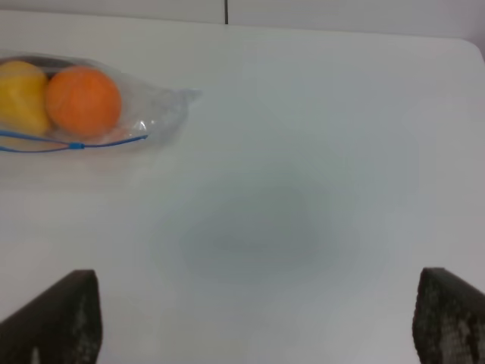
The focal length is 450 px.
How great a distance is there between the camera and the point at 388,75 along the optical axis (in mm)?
628

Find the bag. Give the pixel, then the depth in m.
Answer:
(163, 106), 0.575 m

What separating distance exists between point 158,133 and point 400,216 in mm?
291

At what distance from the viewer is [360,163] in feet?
1.704

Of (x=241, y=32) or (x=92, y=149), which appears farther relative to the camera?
(x=241, y=32)

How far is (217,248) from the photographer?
17.50 inches

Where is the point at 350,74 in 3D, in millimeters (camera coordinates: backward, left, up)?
(-630, -151, 152)

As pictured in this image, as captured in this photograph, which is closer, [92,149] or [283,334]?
[283,334]

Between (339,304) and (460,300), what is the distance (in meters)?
0.319

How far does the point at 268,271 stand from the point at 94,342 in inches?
12.79

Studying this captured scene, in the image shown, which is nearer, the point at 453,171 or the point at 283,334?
the point at 283,334

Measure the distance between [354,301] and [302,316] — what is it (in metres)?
0.050

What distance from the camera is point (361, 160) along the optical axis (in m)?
0.522

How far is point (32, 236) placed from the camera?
46.0cm

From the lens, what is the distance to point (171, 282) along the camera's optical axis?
1.380 feet

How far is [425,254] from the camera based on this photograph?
43.9cm

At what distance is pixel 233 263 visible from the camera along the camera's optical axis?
0.434m

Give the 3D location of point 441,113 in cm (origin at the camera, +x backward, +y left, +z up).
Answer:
(-57.5, -25.0, 9.0)
